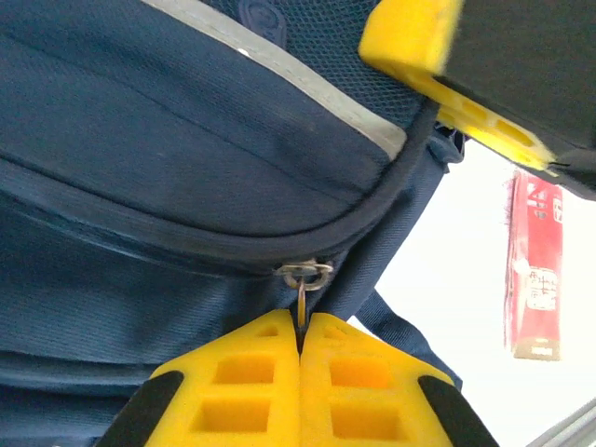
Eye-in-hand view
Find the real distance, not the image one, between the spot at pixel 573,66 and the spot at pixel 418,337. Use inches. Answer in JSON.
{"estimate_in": 8.7}
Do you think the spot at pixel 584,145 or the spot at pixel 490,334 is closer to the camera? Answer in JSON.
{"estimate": "spot at pixel 584,145"}
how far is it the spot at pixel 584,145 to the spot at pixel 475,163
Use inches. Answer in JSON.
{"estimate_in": 10.3}
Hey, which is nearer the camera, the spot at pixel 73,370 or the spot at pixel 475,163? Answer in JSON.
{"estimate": "spot at pixel 73,370"}
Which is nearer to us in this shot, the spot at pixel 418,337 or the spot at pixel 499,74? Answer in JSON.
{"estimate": "spot at pixel 499,74"}
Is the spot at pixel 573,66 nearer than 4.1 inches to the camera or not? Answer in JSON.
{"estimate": true}
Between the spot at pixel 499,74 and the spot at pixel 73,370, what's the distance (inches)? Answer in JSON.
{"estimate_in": 5.0}
